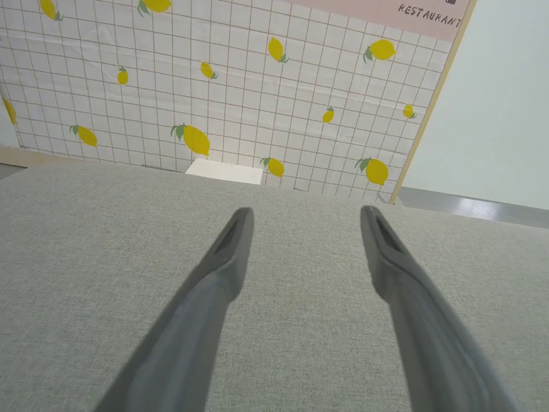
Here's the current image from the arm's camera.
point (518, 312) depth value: 258 mm
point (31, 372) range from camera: 173 mm
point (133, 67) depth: 782 mm
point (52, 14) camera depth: 713 mm
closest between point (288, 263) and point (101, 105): point (288, 263)
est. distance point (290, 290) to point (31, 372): 180 mm
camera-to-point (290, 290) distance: 248 mm
